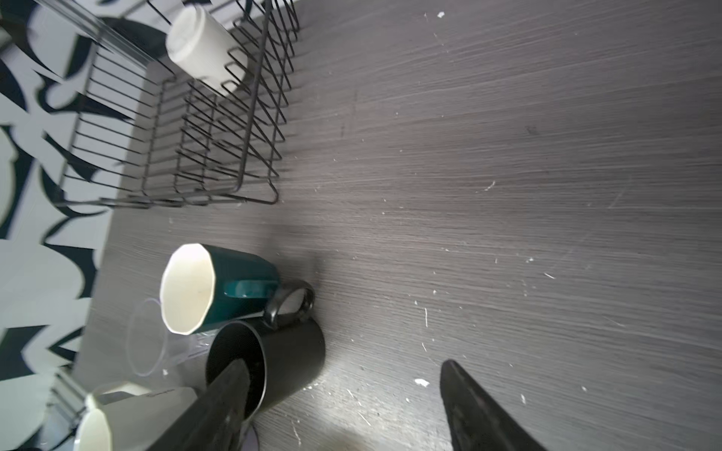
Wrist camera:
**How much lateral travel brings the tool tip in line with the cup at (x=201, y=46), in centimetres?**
19.9 cm to the left to line up with the cup at (x=201, y=46).

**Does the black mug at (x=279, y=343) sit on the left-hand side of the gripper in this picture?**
yes

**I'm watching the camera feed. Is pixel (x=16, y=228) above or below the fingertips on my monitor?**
Pixel (x=16, y=228) appears above the fingertips in the photo.

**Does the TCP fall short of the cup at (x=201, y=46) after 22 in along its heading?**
no

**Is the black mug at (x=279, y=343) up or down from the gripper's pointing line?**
To aim directly at the black mug at (x=279, y=343), the end effector must shift, in its own frame, down.

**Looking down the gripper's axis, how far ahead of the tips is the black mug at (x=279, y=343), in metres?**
0.102 m along the approach axis.

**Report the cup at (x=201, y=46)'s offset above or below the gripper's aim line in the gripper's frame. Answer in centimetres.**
In the tool frame, the vertical correction needed to align with the cup at (x=201, y=46) is 14.0 cm up.

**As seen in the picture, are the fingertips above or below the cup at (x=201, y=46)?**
The fingertips appear below the cup at (x=201, y=46) in the picture.

